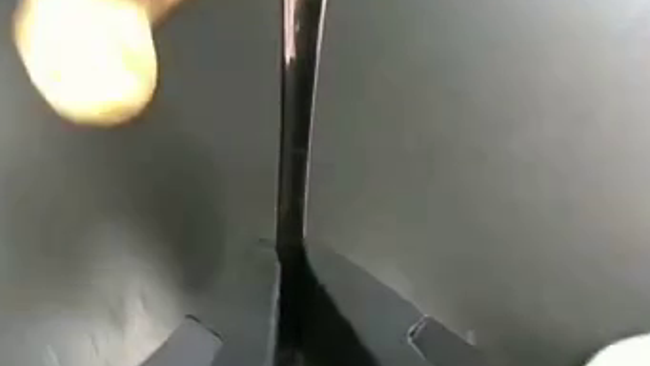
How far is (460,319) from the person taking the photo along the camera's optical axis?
0.731 feet

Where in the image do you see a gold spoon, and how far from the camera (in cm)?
[86,46], 18.6 cm

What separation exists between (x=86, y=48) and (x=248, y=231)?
0.256 ft

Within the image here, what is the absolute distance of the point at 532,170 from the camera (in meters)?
0.228

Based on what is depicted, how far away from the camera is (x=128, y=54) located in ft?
0.620

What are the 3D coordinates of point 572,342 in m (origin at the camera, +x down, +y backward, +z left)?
(0.056, -0.234, -0.086)

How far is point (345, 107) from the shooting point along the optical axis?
210 mm

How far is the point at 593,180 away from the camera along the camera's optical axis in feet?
0.767

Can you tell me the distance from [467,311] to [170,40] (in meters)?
0.136

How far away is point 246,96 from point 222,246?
0.050 metres

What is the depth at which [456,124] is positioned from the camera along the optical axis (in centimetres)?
22.0

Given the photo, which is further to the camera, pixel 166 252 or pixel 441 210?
pixel 441 210

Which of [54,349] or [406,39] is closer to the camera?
[54,349]

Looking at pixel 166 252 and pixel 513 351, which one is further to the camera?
pixel 513 351

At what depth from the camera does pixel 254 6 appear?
0.200m

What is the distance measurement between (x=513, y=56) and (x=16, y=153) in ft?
0.557

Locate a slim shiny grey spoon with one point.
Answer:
(296, 39)

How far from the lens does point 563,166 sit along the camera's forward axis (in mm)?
231

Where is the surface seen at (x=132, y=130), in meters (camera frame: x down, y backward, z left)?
(-0.017, -0.191, 0.062)
